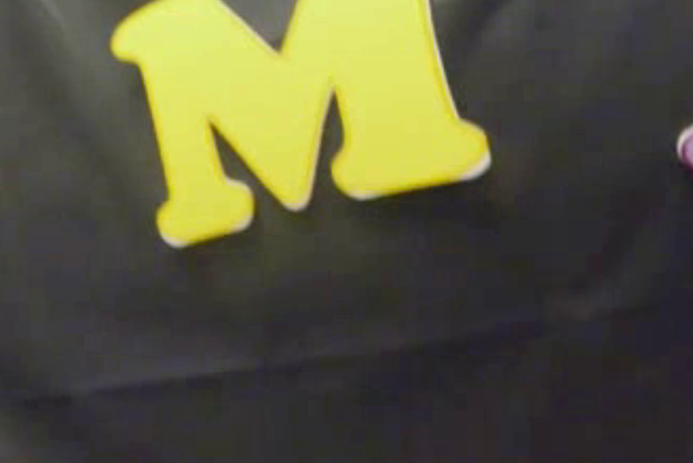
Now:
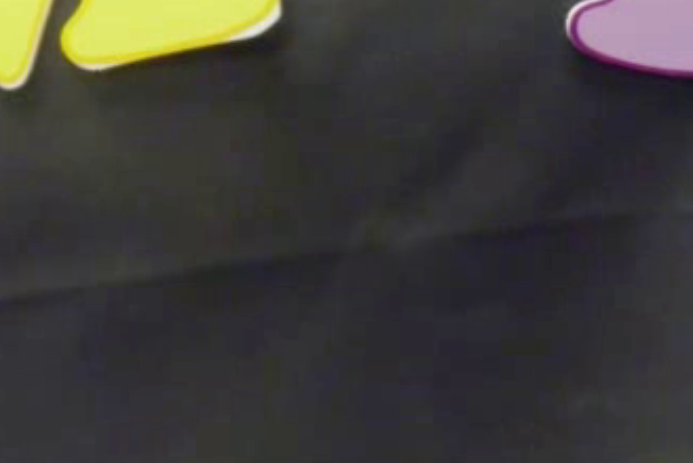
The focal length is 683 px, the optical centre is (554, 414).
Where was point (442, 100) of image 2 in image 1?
[605, 211]
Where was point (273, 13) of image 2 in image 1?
[485, 158]
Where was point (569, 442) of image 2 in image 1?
out of view
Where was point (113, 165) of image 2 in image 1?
[367, 265]
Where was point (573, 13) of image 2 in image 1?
[682, 141]
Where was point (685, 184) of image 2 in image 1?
out of view
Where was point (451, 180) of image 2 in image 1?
[618, 267]
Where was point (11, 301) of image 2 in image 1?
[280, 365]
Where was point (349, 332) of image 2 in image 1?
[554, 382]
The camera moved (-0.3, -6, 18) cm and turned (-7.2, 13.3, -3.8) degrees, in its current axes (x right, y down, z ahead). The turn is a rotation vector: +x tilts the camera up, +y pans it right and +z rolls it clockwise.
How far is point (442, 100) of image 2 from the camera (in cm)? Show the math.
Same point in image 1: (605, 211)
Lens distortion: too large to triangulate
Estimated depth ≈ 38.5 cm
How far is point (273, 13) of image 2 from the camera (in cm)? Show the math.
Same point in image 1: (485, 158)
Lens distortion: too large to triangulate
Estimated depth ≈ 31.8 cm
